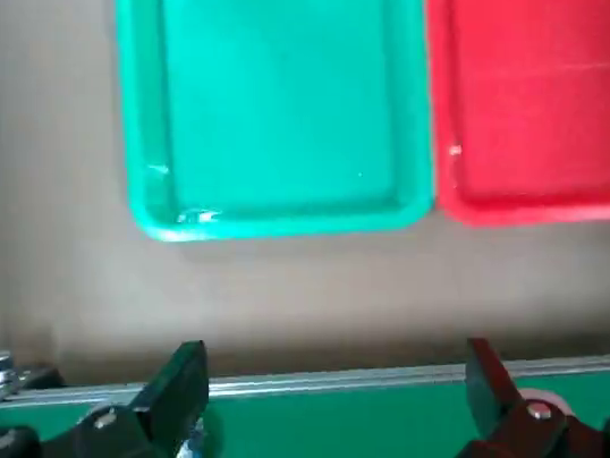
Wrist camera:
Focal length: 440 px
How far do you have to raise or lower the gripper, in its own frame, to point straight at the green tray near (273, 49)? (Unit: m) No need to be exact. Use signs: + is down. -0.15
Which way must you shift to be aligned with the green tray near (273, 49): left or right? left
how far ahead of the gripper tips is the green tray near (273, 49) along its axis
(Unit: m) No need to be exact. 0.26
